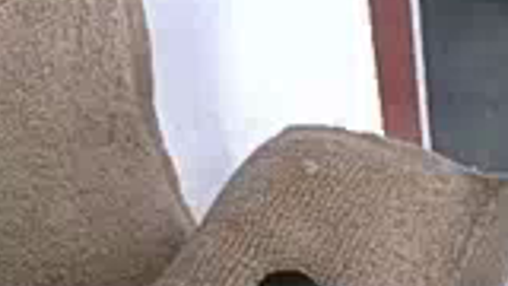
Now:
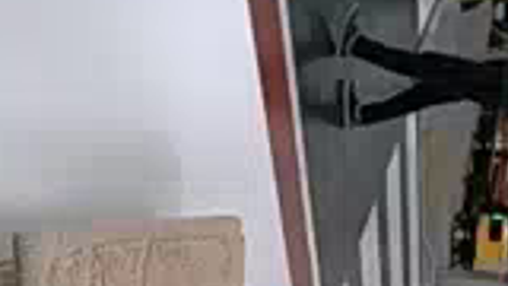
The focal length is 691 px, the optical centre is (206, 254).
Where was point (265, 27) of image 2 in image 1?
[394, 22]
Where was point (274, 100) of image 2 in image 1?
[401, 98]
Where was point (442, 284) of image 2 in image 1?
out of view
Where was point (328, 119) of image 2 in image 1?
[459, 124]
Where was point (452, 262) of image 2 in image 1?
out of view
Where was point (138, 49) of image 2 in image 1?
out of view
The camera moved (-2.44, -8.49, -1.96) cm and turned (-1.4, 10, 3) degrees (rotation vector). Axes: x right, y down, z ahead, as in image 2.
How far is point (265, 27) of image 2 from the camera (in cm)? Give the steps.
Same point in image 1: (394, 22)
Lens distortion: small
With the camera's turn undone = (394, 22) rotated by (1.4, -10, -3) degrees = (258, 4)
Shift in y = 4 - 27 = -23 px
Pixels from centre = 4 - 254 = -250 px
Depth = (focal length * move down - pixels from centre * move ahead) / shift = (691 * (-8.49) - (-250) * (-1.96)) / (-23) = (-5866.59 - 490) / (-23) = -6356.59 / (-23) = 276.4 cm
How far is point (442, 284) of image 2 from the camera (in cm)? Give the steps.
Same point in image 1: out of view, so can't triangulate
Depth: about 756.1 cm
